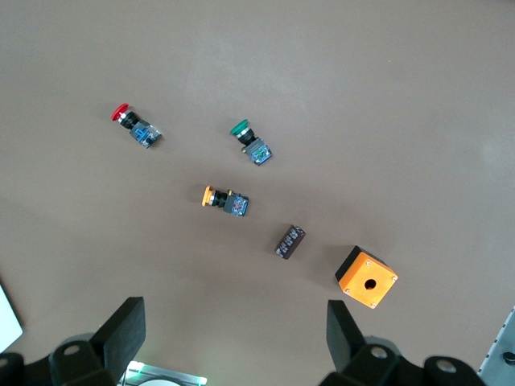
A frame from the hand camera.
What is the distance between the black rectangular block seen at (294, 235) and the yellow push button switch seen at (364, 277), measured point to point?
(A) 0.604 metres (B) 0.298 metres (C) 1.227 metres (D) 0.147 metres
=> D
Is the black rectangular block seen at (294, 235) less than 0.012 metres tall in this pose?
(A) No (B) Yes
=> A
